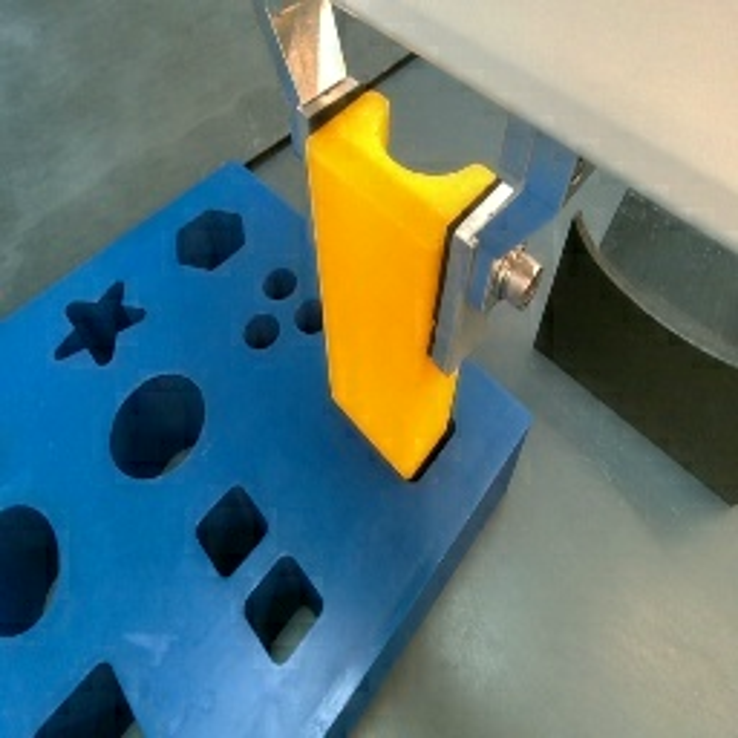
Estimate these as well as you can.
please estimate depth for point (598,396)
=> around 0.259 meters
Guess how far point (664,125) is from the lens.
=> around 0.061 meters
Between point (278,367) and point (226,223), what's the distance?
=> around 0.104 meters
what is distance of point (436,488) to the camera
=> around 0.184 meters
what depth is point (226,223) at
=> around 0.281 meters
